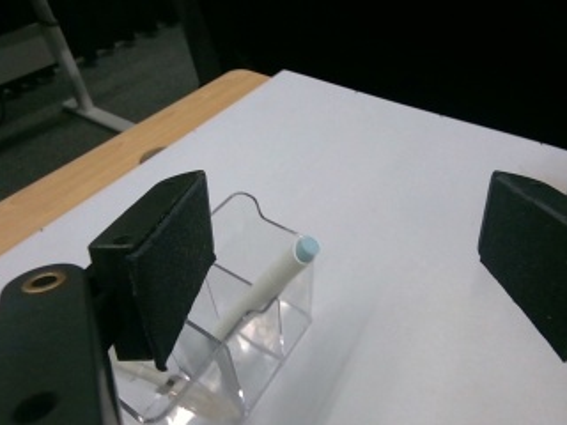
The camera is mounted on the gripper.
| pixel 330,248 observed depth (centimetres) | 34.7 |
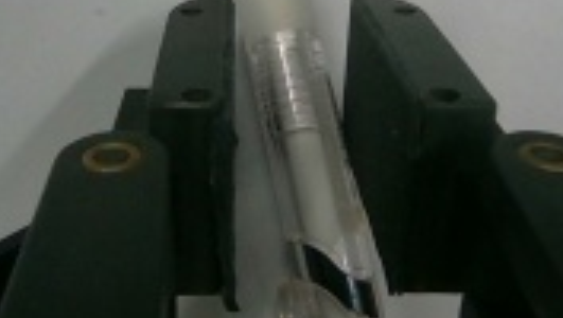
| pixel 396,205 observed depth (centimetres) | 8.4 |
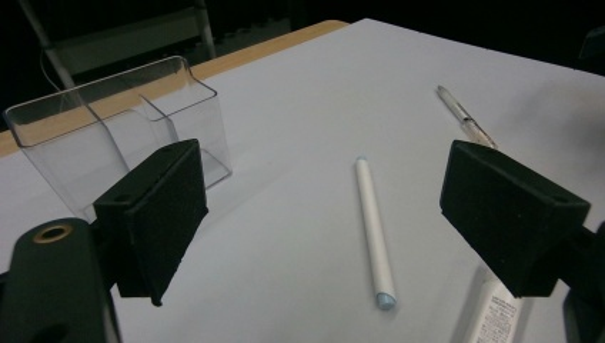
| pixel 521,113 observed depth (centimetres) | 37.7 |
